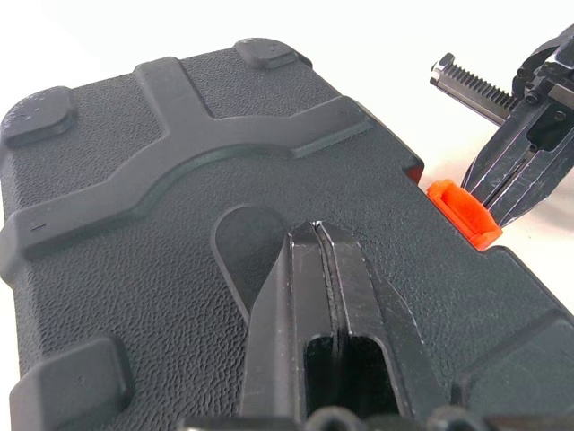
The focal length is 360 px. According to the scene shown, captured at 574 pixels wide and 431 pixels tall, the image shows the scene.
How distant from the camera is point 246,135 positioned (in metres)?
0.143

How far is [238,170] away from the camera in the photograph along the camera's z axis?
134mm

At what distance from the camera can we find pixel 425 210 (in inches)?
5.06

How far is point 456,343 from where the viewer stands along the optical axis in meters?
0.097

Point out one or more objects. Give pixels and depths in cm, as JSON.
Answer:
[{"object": "black tool case", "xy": [180, 270], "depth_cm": 10.9}]

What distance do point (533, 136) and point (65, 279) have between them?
0.565 ft

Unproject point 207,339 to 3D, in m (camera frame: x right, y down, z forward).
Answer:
(-0.022, 0.034, 0.098)

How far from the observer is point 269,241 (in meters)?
0.115

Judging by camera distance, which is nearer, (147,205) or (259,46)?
(147,205)

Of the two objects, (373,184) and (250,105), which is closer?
(373,184)

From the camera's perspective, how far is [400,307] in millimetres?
65

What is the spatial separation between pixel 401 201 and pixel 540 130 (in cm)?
6.1

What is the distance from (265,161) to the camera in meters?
0.138

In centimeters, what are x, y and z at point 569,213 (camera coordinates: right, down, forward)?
(14.9, -0.2, 18.3)

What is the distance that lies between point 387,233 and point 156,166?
88 millimetres

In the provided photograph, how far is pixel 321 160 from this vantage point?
13.9 centimetres

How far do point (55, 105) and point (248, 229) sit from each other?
11.5cm

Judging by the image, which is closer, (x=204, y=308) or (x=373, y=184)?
(x=204, y=308)
